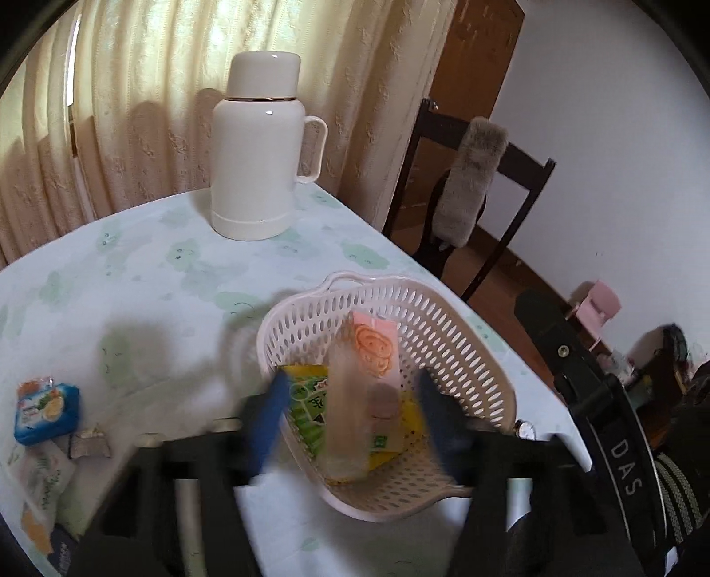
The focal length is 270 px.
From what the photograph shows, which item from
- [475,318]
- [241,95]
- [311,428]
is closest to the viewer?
[311,428]

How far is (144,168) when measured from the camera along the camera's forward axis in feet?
1.915

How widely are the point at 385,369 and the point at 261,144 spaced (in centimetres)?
26.8

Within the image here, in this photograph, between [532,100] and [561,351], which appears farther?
[532,100]

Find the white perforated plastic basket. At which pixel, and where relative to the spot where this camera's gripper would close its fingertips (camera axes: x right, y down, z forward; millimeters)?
[470,354], offset (99, 11, 83)

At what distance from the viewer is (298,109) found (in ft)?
0.853

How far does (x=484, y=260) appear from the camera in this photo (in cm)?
204.2

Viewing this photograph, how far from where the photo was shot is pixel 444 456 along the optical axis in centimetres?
7.3

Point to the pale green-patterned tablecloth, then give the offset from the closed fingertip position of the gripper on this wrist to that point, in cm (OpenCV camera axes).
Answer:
(133,275), offset (-26.7, -6.5, 12.0)

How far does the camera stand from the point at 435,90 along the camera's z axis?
112.6cm

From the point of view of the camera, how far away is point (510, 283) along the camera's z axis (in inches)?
75.02

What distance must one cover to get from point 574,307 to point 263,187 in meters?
2.025

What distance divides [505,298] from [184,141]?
2015mm

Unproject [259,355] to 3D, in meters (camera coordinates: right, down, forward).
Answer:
(-0.056, 0.033, 0.154)

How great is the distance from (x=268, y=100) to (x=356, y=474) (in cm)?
35.0

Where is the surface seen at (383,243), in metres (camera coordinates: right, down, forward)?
(0.045, -0.087, 0.406)

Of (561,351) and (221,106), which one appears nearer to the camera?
(561,351)

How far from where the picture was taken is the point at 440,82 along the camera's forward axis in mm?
1094

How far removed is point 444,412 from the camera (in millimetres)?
84
